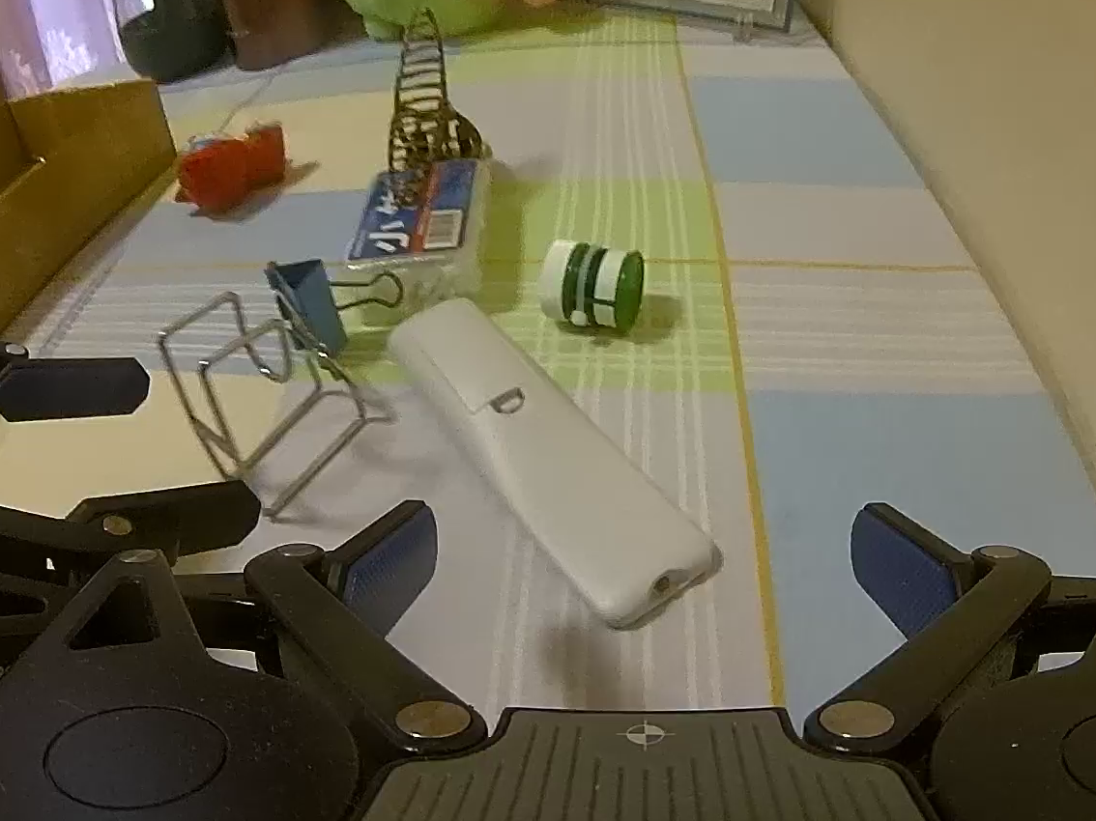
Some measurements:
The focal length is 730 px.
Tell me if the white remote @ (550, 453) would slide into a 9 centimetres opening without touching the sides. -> yes
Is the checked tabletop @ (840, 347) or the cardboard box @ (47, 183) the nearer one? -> The checked tabletop, it seems.
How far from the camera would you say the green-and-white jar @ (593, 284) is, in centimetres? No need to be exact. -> It's 26 centimetres away.
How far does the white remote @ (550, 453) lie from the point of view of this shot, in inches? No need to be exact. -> That's 9 inches.
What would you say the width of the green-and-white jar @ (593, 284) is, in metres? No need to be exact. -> Approximately 0.04 metres.
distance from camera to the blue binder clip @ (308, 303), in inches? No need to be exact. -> The blue binder clip @ (308, 303) sits about 10 inches away.
